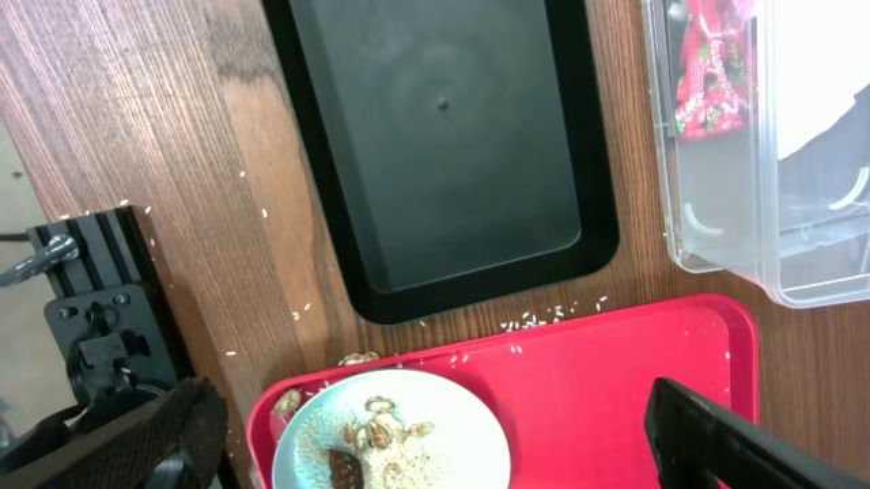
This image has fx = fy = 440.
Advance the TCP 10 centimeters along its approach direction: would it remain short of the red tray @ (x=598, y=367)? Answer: yep
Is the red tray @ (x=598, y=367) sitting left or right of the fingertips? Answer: right
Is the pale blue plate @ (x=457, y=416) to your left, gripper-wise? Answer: nope
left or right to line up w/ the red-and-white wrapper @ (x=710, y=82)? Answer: right
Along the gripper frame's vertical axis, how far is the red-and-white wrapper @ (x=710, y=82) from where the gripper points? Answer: 4.2 centimeters up
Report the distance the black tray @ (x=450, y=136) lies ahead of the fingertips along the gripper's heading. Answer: ~24.7 centimeters
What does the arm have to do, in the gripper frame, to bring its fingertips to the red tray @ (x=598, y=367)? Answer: 13.3 centimeters right / 17.7 centimeters down / 21.0 centimeters forward
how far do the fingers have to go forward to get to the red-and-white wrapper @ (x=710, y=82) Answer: ~23.5 centimeters
